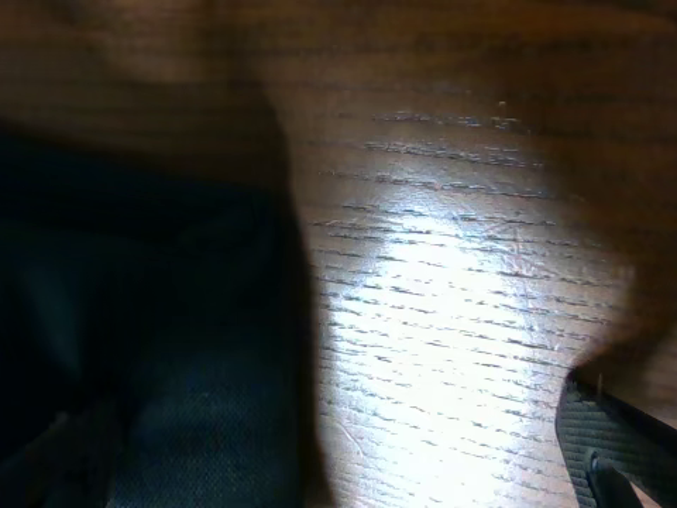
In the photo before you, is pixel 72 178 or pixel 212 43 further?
pixel 72 178

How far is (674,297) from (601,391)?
0.024 m

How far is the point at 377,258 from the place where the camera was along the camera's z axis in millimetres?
96

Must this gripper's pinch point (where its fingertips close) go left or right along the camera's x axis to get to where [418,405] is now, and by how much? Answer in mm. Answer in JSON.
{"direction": "right", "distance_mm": 20}

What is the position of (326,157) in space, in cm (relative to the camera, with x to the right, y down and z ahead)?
(-0.2, -1.9, 9.0)

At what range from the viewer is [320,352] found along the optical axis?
0.113 metres

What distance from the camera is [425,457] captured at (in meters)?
0.116

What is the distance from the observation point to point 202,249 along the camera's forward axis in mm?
95

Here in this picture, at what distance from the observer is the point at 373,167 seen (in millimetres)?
88

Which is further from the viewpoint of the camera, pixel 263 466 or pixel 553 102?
pixel 263 466

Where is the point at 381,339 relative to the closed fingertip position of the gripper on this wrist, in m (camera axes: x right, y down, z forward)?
(0.010, -0.015, 0.010)

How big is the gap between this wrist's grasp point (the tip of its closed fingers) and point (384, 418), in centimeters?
2.5

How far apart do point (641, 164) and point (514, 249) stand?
0.079ft

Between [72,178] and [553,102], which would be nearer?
[553,102]

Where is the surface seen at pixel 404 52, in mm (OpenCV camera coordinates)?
(11, -34, 77)

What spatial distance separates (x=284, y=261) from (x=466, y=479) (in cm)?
7.1

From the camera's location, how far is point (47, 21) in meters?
0.099

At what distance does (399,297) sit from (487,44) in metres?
0.051

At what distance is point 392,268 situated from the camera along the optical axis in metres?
0.096

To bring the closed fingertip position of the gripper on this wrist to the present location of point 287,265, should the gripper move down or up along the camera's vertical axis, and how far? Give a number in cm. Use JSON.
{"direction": "up", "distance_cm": 3.2}

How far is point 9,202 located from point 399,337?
101 millimetres

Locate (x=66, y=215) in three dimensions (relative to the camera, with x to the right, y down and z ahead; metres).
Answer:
(-0.065, -0.009, 0.109)

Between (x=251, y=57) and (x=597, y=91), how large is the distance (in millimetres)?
60

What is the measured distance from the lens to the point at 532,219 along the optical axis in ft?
0.268

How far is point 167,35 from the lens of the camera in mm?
91
